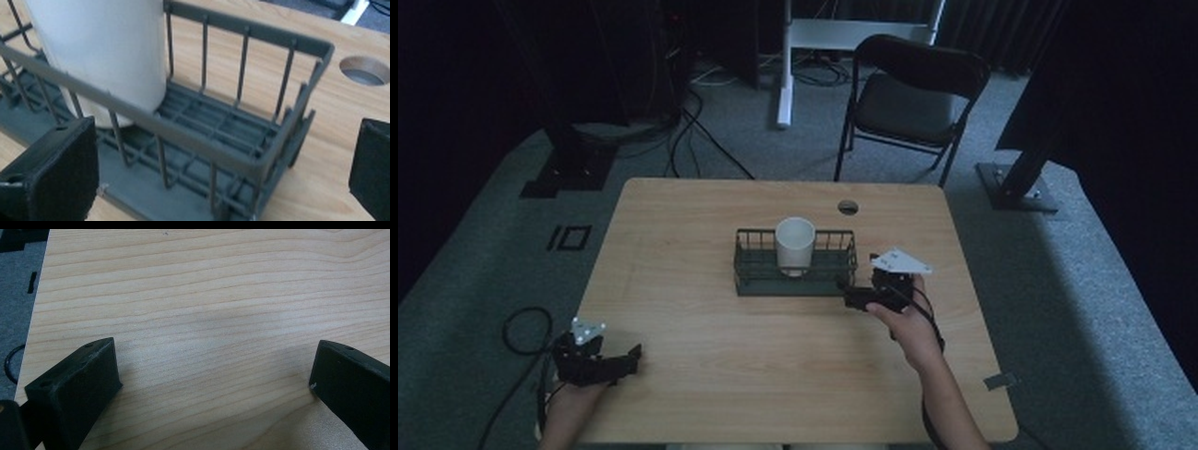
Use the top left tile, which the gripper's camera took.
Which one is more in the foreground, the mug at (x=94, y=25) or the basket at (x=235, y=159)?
The basket.

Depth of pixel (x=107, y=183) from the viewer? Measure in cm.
~20.7 centimeters.

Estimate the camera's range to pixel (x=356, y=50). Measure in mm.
~345 millimeters.

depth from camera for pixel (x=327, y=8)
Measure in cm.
~176.5 centimeters.

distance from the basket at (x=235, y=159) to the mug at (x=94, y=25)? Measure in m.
~0.088 meters.

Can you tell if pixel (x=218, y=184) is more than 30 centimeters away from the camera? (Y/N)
N.

